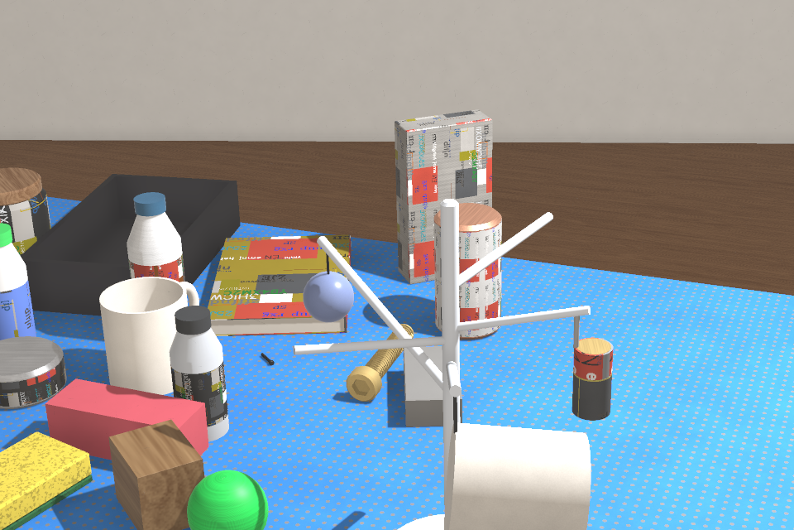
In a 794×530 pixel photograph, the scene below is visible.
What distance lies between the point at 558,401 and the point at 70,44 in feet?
10.61

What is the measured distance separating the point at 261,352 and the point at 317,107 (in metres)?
2.90

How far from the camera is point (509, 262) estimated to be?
1.54 meters

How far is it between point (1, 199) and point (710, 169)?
2809 millimetres

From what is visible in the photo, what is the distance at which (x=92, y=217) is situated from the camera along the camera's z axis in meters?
1.60

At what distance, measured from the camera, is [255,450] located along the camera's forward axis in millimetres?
1201

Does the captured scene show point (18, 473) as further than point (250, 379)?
No

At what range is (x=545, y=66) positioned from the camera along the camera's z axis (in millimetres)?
4093

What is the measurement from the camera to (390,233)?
3582 mm

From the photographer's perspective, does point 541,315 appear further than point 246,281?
No

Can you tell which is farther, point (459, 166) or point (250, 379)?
point (459, 166)

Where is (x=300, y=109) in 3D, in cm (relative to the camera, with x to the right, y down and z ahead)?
(-29.1, -46.8, 421.3)

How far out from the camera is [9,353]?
51.22 inches

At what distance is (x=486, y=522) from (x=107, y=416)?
0.43 meters

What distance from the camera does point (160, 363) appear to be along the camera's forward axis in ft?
4.20

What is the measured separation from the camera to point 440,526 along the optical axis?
1068mm

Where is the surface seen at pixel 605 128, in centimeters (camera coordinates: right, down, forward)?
(62.0, -40.5, 415.6)

